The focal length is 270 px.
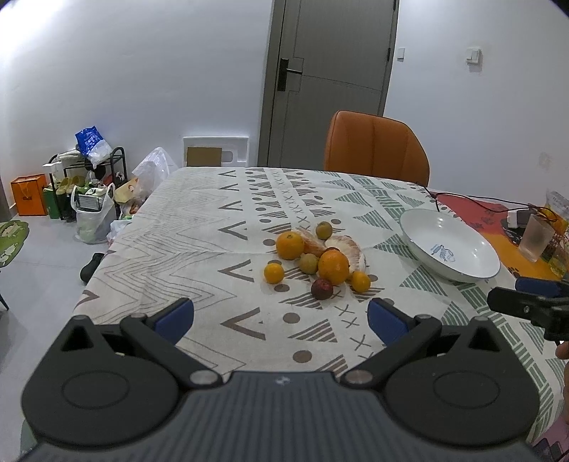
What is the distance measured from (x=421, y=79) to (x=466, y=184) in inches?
29.58

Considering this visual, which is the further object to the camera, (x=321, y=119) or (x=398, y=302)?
(x=321, y=119)

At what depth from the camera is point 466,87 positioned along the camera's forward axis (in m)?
0.920

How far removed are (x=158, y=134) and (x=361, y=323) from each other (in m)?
1.848

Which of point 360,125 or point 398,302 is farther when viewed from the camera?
point 360,125

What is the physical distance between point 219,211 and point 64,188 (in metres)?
1.851

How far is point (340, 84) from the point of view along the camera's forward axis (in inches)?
63.40

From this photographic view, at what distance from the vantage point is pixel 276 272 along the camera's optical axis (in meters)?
0.314

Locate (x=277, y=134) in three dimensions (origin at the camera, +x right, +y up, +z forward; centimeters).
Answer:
(-3.3, 72.4, 176.5)

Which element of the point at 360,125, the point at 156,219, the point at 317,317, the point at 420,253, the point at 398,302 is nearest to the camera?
the point at 317,317

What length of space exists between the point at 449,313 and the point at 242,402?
0.344 m

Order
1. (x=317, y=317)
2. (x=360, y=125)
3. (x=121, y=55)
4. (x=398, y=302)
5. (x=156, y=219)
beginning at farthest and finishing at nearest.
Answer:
(x=121, y=55) → (x=360, y=125) → (x=156, y=219) → (x=398, y=302) → (x=317, y=317)

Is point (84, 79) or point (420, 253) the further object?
point (84, 79)

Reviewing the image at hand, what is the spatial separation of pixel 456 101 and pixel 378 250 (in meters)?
1.208

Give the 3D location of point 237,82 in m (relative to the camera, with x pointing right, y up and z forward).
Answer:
(-0.298, 1.027, 1.528)

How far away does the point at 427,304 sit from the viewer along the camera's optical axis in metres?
0.308

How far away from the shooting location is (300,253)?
0.357m

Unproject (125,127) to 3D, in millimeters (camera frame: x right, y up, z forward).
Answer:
(-1128, 790, 1536)

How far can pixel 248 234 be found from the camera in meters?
0.396

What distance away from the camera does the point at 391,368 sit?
0.062 m

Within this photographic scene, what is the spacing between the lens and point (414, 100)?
137.0 cm

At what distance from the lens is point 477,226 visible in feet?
1.853

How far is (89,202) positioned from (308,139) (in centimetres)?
157.1
